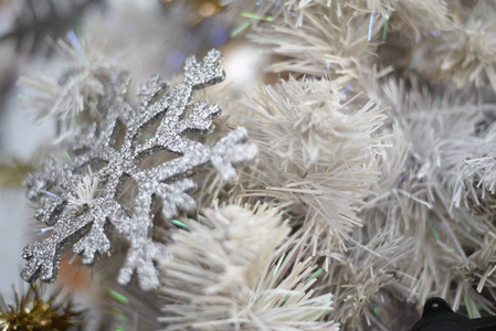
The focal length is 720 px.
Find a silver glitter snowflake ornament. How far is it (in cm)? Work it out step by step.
Pixel: (120, 162)
Opposite edges: (28, 279), (222, 70)
Apparent size = √((222 - 28)² + (279 - 70)²) = 285 px
True size ≈ 9.5 cm
Distance = focal length · true size / apparent size = 720 · 9.5 / 285 = 24.0 cm
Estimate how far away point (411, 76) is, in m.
0.279
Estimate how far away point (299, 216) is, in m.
0.242
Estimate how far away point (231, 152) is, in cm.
22.3
